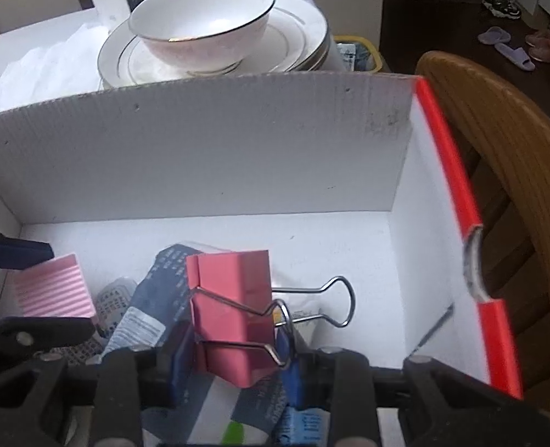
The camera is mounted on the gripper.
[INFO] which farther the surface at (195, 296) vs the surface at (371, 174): surface at (371, 174)
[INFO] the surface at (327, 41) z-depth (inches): 12.5
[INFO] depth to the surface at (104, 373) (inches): 3.2
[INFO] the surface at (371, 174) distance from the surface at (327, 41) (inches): 5.7
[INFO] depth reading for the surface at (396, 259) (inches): 9.8
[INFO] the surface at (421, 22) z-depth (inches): 73.0
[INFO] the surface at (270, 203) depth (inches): 10.4
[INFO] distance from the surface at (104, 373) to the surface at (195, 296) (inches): 2.7
